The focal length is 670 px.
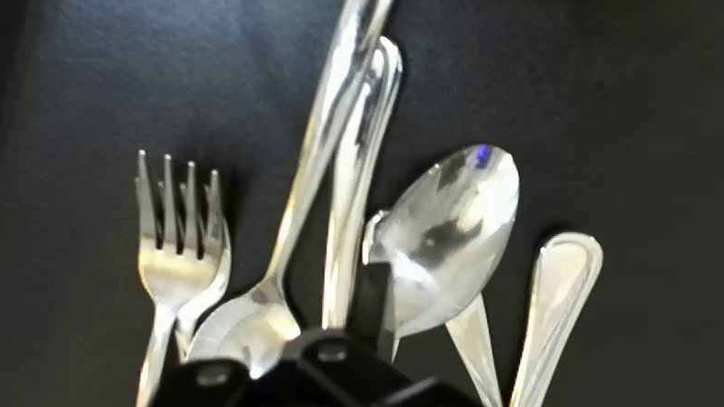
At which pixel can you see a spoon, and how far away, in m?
(459, 226), 0.211 m

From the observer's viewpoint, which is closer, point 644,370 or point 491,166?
point 491,166

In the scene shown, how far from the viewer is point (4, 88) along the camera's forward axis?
22.0 cm

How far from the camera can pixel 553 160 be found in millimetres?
216

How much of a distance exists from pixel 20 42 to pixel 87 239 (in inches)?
2.50

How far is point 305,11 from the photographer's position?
20.6 centimetres

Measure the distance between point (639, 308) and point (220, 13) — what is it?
0.173 meters

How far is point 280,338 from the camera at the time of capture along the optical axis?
23.6 centimetres

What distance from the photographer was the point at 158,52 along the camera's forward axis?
21.3 cm

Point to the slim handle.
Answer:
[555, 298]

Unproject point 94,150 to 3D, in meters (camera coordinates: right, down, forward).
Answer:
(-0.083, -0.016, 0.225)

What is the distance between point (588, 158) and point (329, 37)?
3.60 inches

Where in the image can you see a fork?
(180, 261)

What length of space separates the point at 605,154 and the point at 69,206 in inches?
6.91

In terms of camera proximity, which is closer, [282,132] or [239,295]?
[282,132]

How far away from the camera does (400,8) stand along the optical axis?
204mm

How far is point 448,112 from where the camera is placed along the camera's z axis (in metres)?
0.213

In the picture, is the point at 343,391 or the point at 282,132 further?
the point at 282,132

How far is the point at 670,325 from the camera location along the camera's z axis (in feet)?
0.773

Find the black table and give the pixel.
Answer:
(688, 79)

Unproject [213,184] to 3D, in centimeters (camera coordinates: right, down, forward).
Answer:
(-4.7, -0.6, 22.5)
